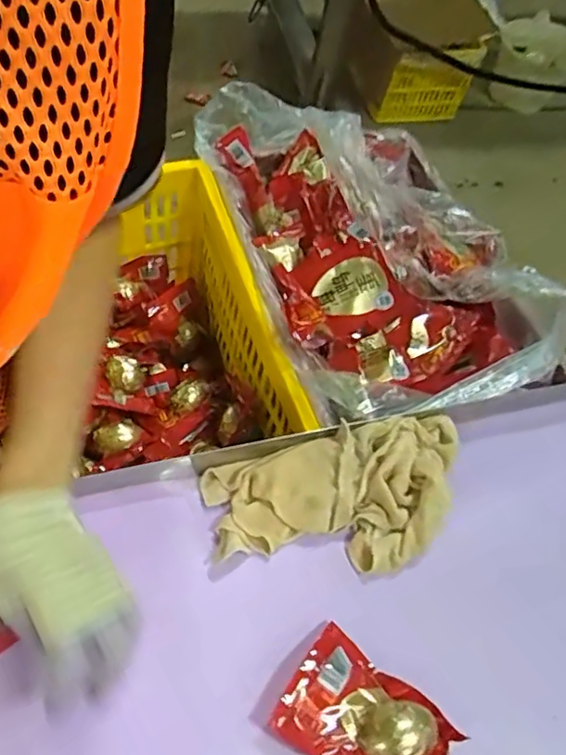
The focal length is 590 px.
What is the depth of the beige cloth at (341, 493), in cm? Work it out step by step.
Edge pixels: (198, 487), (458, 443)
Real span ~ 22.7 cm
Span in pixels = sqrt((458 - 198)**2 + (487 - 443)**2) = 264 px
Depth = focal length * real span / span in pixels = 590 * 22.7 / 264 = 50.7 cm
